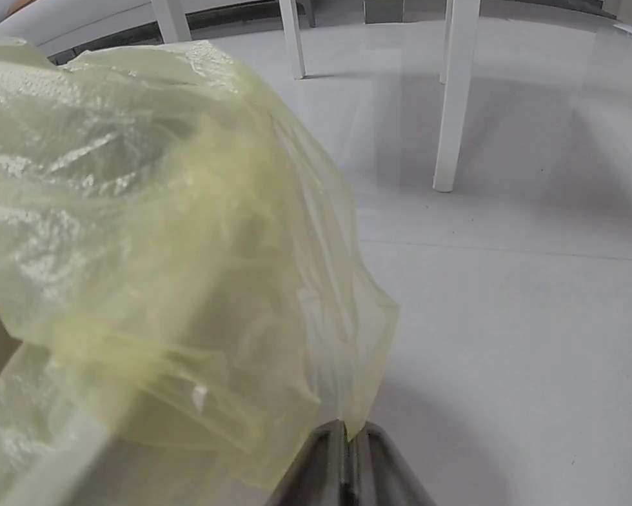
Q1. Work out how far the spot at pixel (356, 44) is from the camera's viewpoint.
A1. Around 0.872 m.

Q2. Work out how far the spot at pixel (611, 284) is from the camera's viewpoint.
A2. Around 0.285 m.

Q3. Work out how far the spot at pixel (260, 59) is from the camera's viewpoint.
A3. Around 0.876 m.

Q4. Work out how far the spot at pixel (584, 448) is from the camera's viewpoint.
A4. Around 0.198 m.

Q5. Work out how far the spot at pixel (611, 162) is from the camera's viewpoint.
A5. Around 0.413 m.

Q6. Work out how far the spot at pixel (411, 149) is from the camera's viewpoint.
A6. Around 0.484 m.

